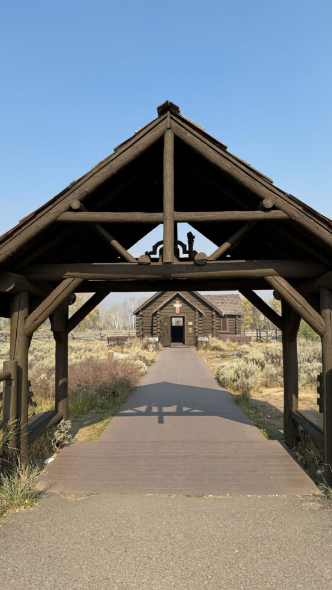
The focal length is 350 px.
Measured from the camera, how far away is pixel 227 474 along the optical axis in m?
5.30

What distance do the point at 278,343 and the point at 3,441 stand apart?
28.6 meters

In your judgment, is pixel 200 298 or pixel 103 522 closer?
pixel 103 522

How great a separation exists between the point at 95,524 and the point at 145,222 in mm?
3878

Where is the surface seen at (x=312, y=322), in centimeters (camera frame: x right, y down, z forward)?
(207, 39, 499)

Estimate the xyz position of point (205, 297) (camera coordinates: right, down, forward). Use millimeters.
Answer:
(3242, 166, 29312)

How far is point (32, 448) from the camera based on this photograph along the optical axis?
604 cm

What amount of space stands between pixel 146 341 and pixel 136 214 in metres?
21.6

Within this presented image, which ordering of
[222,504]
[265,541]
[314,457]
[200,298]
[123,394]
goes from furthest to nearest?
[200,298] > [123,394] > [314,457] > [222,504] > [265,541]

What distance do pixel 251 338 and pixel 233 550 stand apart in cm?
3523

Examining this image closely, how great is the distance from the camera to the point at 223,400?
406 inches

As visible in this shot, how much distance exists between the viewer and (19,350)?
5043 mm

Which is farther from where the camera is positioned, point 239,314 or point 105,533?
point 239,314

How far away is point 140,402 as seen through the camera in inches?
410

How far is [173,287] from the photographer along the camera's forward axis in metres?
7.01

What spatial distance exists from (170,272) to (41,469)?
146 inches

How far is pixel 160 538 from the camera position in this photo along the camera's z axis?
12.1ft

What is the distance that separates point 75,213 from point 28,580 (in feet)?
13.6

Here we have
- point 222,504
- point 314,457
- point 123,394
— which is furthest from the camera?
point 123,394

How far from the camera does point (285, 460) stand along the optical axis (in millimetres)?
5682

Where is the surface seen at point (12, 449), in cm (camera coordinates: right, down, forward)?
(-207, 209, 475)

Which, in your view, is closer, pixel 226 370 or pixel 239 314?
pixel 226 370

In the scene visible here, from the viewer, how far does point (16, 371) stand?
4.91 metres
